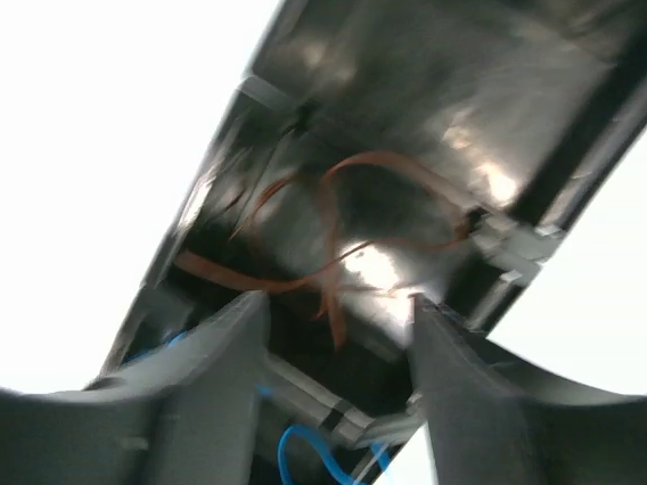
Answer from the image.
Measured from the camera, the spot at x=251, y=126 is 210 mm away.
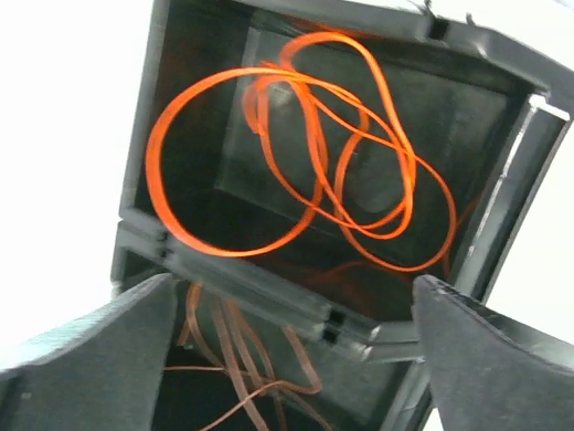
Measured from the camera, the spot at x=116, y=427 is 99 mm away.
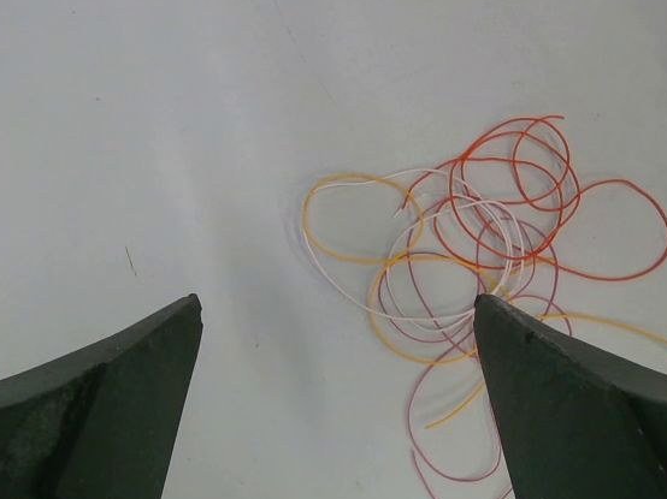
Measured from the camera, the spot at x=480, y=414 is 331 mm away.
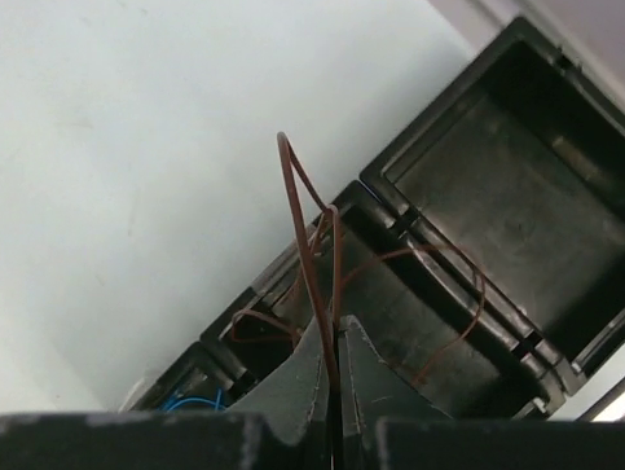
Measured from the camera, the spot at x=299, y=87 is 353 mm away.
